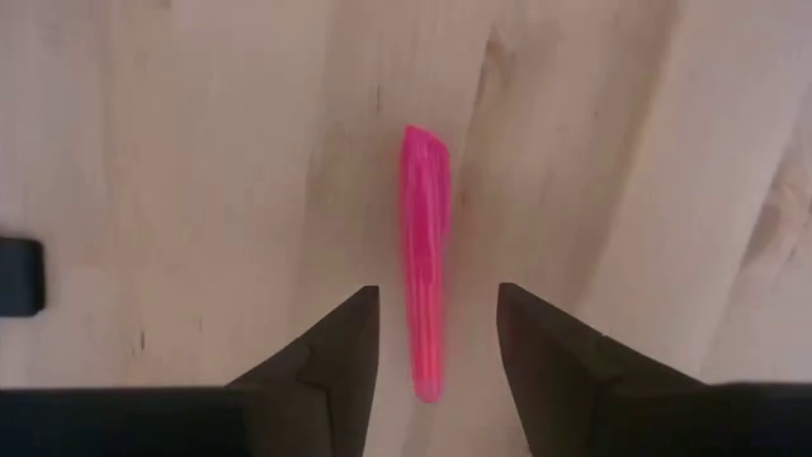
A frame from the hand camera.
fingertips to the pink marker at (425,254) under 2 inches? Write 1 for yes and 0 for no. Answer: 1
